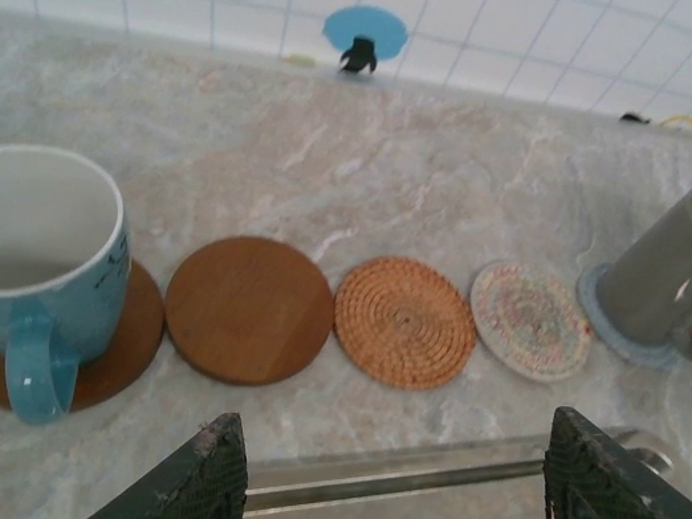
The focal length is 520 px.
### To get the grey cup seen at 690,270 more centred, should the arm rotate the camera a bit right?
yes

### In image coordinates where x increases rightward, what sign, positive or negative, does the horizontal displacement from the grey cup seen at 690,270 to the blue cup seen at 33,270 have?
negative

